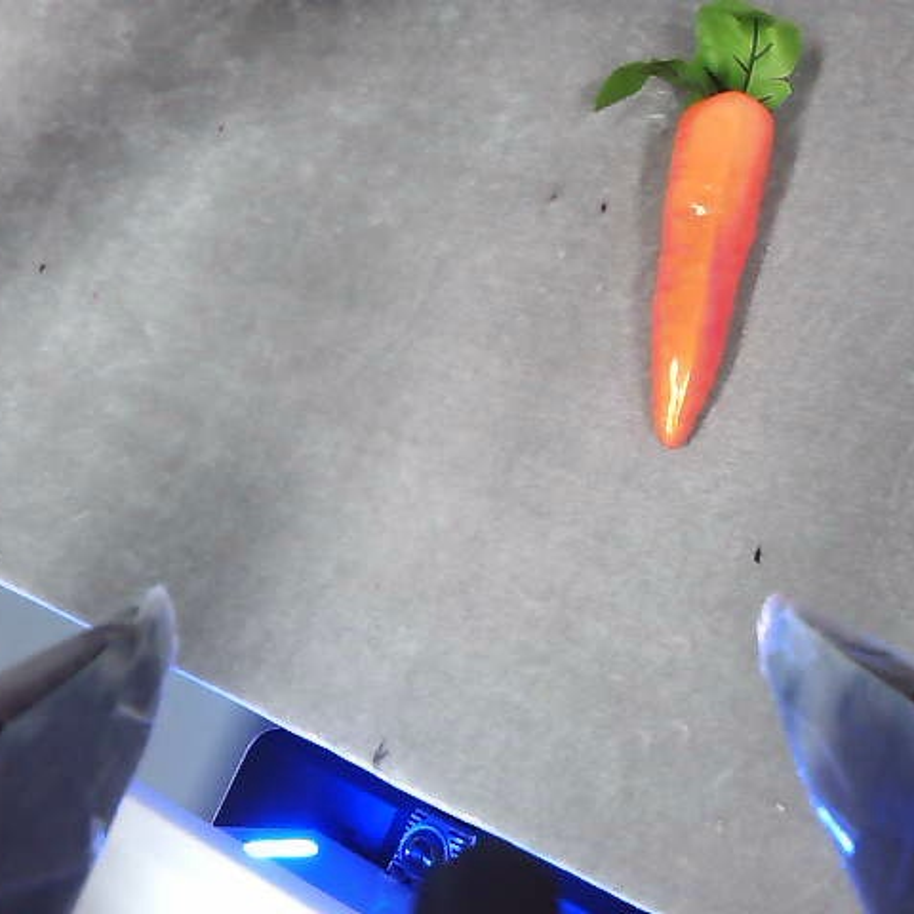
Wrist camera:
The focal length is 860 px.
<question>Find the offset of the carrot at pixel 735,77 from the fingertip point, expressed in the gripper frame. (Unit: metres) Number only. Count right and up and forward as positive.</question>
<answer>[0.107, 0.089, 0.265]</answer>
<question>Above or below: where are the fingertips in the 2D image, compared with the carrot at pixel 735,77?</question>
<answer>below</answer>
